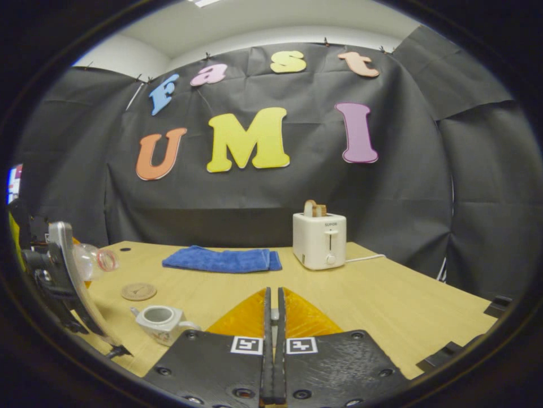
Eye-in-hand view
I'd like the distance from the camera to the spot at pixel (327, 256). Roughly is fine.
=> Approx. 0.48 m.
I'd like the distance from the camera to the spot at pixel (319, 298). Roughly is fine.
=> Approx. 0.32 m.
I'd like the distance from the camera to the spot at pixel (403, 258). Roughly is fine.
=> Approx. 0.63 m.
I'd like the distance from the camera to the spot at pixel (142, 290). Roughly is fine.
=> Approx. 0.31 m.
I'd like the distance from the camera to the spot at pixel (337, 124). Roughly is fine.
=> Approx. 0.69 m.
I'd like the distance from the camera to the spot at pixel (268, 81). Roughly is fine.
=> Approx. 0.77 m.
